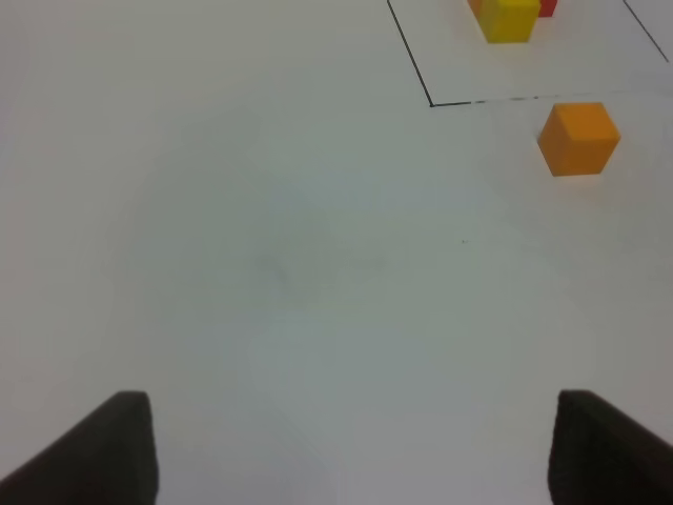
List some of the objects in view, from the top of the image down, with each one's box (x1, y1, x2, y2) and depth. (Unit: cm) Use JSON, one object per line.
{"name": "yellow cube", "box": [478, 0, 541, 43], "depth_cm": 57.3}
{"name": "orange cube", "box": [538, 103, 620, 177], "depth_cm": 46.4}

